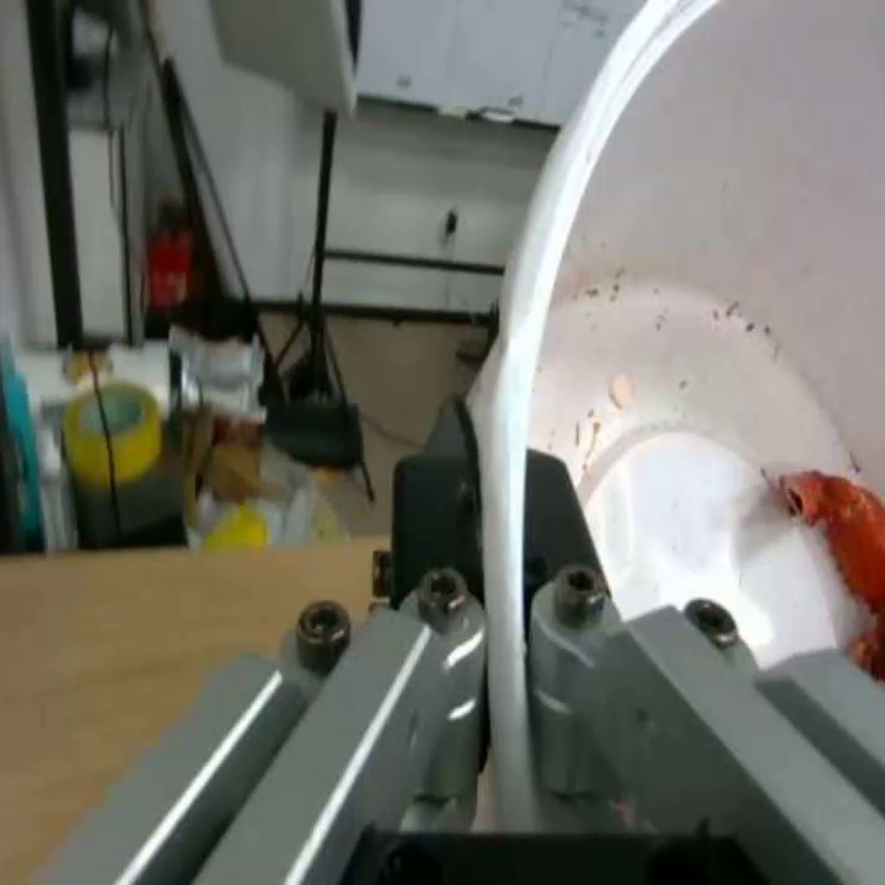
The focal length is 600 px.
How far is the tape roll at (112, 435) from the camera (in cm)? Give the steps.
True size: about 14.2 cm
Opposite edges: (105, 384), (119, 483)
Size in pixels = sqrt((119 - 105)^2 + (483 - 384)^2) = 100 px
Distance = focal length * true size / size in pixels = 600 * 14.2 / 100 = 85.2 cm
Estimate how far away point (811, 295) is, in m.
0.216
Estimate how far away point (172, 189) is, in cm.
235.9
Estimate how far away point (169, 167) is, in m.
2.322
